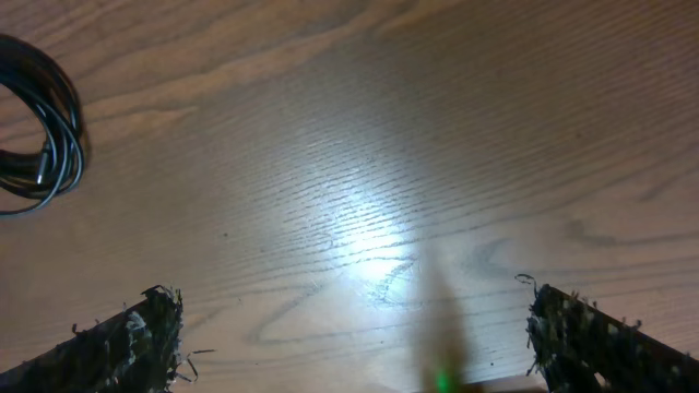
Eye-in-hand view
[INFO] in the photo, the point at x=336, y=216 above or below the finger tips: Above.
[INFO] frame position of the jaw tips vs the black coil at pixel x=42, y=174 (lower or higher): Lower.
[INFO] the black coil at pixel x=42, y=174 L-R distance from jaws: Left by 0.247 metres.
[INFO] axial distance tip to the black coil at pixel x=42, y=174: 0.191 metres.
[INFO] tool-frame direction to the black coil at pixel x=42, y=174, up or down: Down.
